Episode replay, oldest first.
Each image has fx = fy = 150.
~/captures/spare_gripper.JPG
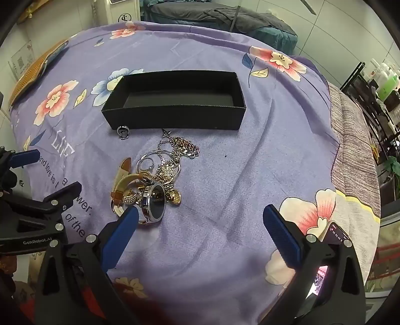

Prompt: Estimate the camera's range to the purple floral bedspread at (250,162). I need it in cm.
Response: It's 18 cm away.

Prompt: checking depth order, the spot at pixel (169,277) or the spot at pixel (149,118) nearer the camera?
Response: That's the spot at pixel (169,277).

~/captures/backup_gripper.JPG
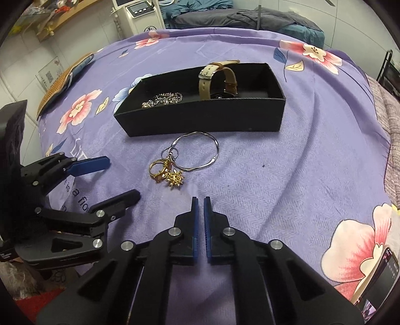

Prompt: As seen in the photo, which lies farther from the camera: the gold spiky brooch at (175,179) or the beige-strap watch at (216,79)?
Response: I'd go with the beige-strap watch.

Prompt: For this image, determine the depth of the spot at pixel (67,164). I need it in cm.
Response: Estimated at 13 cm.

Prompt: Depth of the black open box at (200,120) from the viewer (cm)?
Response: Looks like 16 cm.

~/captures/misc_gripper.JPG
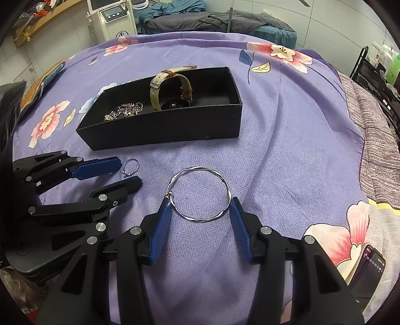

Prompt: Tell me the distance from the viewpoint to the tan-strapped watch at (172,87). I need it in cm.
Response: I'd estimate 20 cm.

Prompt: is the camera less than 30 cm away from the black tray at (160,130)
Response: yes

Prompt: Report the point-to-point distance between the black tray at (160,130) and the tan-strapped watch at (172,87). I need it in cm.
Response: The distance is about 9 cm.

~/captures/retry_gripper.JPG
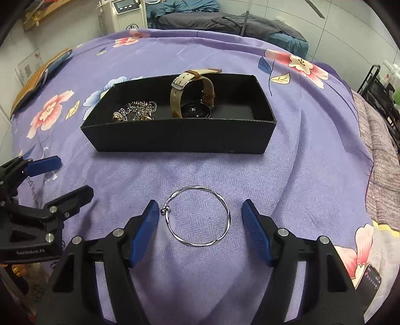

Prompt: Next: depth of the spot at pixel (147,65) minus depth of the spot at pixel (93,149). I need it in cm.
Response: The spot at pixel (147,65) is 12 cm farther back.

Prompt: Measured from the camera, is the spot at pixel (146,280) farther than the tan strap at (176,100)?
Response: no

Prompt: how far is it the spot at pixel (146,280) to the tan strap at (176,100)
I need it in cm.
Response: About 16 cm, straight-line.

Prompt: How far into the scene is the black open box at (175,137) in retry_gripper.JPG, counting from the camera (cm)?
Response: About 13 cm.

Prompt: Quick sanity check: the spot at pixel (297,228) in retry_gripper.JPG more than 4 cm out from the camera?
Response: yes

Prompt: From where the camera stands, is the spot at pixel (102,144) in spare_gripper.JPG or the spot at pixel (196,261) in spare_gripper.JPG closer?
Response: The spot at pixel (196,261) in spare_gripper.JPG is the nearer one.

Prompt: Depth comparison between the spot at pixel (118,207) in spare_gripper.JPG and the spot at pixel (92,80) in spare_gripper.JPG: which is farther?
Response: The spot at pixel (92,80) in spare_gripper.JPG.

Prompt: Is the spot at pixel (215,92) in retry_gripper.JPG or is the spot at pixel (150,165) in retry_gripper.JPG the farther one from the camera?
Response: The spot at pixel (215,92) in retry_gripper.JPG is further away.

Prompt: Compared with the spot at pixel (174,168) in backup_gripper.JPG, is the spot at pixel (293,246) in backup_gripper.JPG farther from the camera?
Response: no

